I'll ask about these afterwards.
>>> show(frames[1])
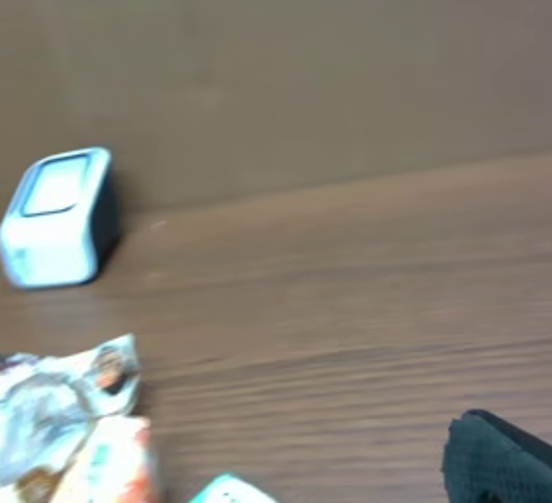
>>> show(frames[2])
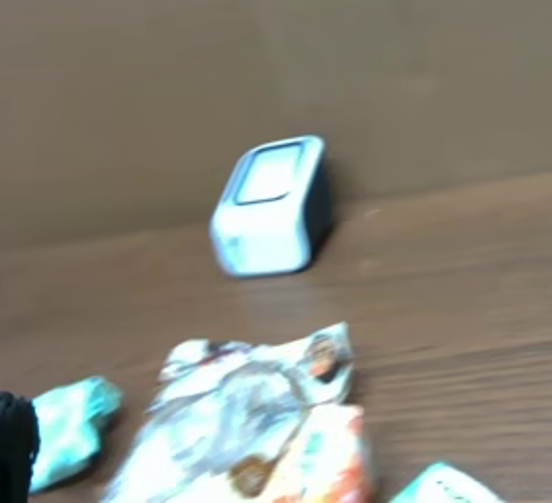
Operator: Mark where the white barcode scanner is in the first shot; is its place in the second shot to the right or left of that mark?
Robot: Right.
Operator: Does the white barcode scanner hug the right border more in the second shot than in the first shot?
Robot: Yes.
